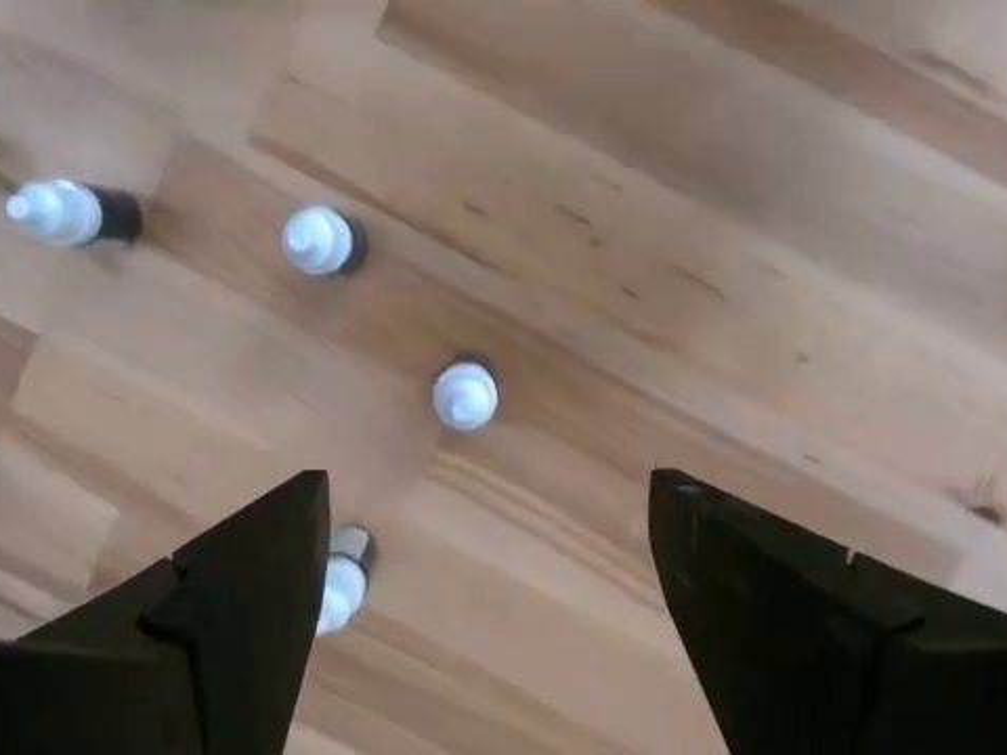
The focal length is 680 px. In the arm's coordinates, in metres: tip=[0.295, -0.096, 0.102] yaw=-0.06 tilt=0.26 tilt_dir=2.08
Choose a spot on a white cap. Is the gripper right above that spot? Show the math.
White cap: pixel (466, 384)
Spot straight below the gripper: (513, 394)
Offset right in the picture ≈ -0.012 m
Offset up in the picture ≈ 0.007 m
Picture right, in the arm's axes = (cos(yaw), sin(yaw)) = (cos(-0.06), sin(-0.06)) = (0.998, -0.060)
Picture up, in the arm's axes = (-sin(yaw), cos(yaw)) = (0.060, 0.998)
Move = offset right · picture right + offset up · picture up = -0.012 · (0.998, -0.060) + 0.007 · (0.060, 0.998) = (-0.012, 0.008) m
Goal = tip + move = (0.295, -0.096) + (-0.012, 0.008) = (0.283, -0.088) m
Length of the move = √((-0.012)² + 0.008²) = 0.014 m
Lined up (within 0.02 m)? 0.014 < 0.02, so yes
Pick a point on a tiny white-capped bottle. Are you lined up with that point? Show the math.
Tiny white-capped bottle: pixel (74, 212)
Spot straight below the gripper: (513, 394)
Offset right in the picture ≈ -0.120 m
Offset up in the picture ≈ 0.054 m
Picture right, in the arm's axes = (cos(yaw), sin(yaw)) = (cos(-0.06), sin(-0.06)) = (0.998, -0.060)
Picture up, in the arm's axes = (-sin(yaw), cos(yaw)) = (0.060, 0.998)
Move = offset right · picture right + offset up · picture up = -0.120 · (0.998, -0.060) + 0.054 · (0.060, 0.998) = (-0.117, 0.061) m
Goal = tip + move = (0.295, -0.096) + (-0.117, 0.061) = (0.178, -0.035) m
Length of the move = √((-0.117)² + 0.061²) = 0.132 m
Lined up (within 0.02 m)? 0.132 ≥ 0.02, so no
